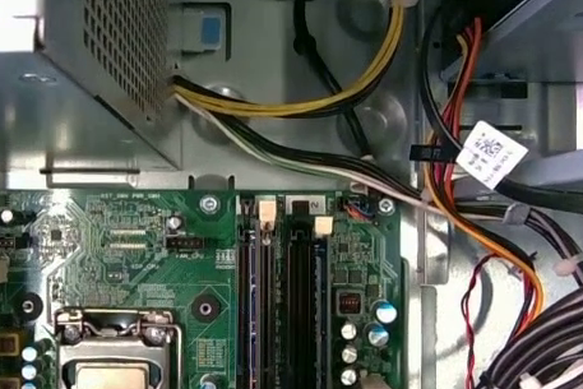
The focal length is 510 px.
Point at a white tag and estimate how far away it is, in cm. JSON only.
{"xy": [489, 157], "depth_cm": 13.0}
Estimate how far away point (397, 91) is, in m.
0.217
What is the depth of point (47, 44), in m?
0.073
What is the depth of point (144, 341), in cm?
20.7
